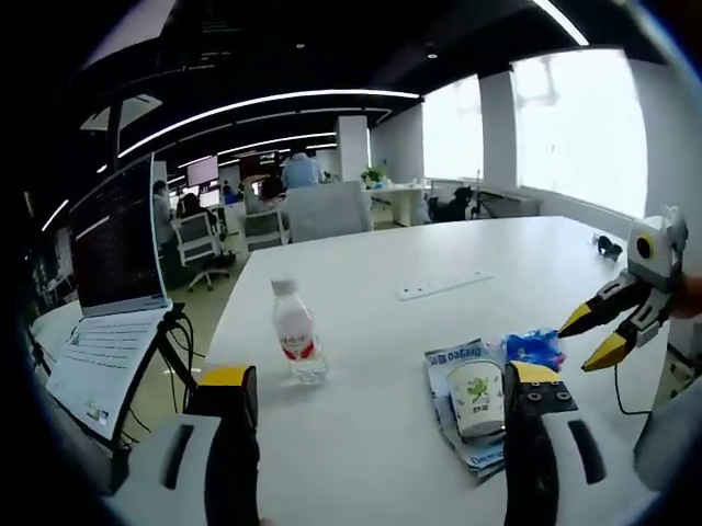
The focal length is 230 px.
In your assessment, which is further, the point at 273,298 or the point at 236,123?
the point at 236,123

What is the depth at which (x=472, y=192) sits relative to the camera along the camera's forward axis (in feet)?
8.200

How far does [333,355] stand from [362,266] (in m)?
0.380

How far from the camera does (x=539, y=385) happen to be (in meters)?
0.068

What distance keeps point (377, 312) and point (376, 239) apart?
0.526m

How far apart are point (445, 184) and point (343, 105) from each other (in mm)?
3376

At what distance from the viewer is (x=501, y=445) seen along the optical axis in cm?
18.7

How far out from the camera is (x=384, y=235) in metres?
1.031

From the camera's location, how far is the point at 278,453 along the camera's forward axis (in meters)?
0.205

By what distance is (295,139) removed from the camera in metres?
5.115

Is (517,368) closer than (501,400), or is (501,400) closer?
(517,368)

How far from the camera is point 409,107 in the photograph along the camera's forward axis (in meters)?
4.232

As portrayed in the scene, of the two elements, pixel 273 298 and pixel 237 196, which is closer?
pixel 273 298

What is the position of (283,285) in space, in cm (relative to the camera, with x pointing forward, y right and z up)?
(25.4, -10.4, -1.8)

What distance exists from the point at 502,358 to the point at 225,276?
309.7 centimetres

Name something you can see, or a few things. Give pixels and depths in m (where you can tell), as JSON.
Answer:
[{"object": "paper cup", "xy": [478, 395], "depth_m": 0.208}, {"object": "crinkly printed packet", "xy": [441, 386], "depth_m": 0.296}, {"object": "clear plastic bottle", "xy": [296, 342]}, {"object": "blue wrapper", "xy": [531, 346], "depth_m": 0.310}]

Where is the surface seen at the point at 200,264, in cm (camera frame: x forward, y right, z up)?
(236.3, -220.9, 6.7)

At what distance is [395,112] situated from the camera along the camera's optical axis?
4753 millimetres
